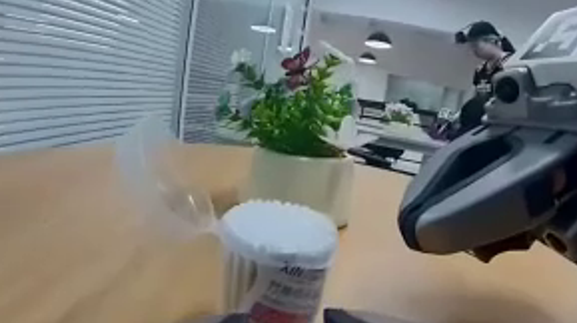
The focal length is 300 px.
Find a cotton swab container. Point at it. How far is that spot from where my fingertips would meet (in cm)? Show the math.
Where the fingertips would meet: at (302, 293), depth ≈ 11.0 cm
Cotton swab container: at (276, 282), depth ≈ 12.3 cm
Ahead = object depth − fingertip depth = 12.3 − 11.0 = 1.3 cm
Right of the fingertips ≈ -1.0 cm
Down from the fingertips ≈ 0.1 cm
Straight-line distance = √(ahead² + right² + down²) = √(1.3² + (-1.0)² + 0.1²) = 1.6 cm
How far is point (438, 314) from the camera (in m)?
0.19
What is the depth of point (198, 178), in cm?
43.2
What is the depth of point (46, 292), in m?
0.15
